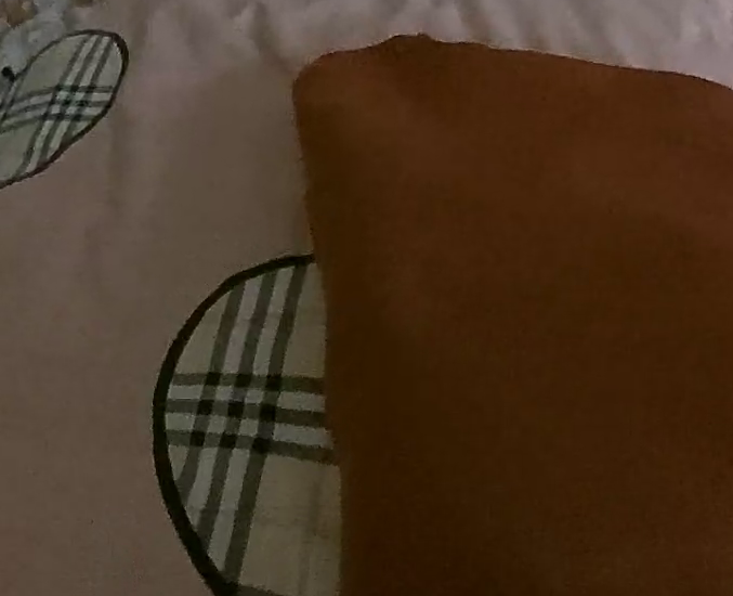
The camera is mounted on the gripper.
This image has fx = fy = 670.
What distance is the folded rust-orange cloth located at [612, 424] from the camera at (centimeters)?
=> 17.1 centimeters.
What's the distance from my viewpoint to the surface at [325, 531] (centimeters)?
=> 20.0 centimeters.
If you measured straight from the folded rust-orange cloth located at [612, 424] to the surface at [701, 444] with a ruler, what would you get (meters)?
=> 0.027 meters.
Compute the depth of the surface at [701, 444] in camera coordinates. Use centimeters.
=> 16.5 centimeters.
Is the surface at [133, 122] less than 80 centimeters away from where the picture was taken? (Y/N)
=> Y.
